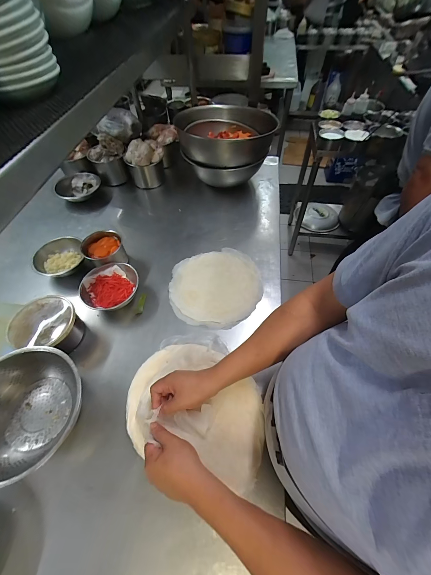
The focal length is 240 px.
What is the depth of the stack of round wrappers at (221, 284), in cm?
70.5
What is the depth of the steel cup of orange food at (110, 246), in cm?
72.9
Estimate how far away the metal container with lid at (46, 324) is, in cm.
59.5
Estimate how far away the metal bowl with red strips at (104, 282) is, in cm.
68.1
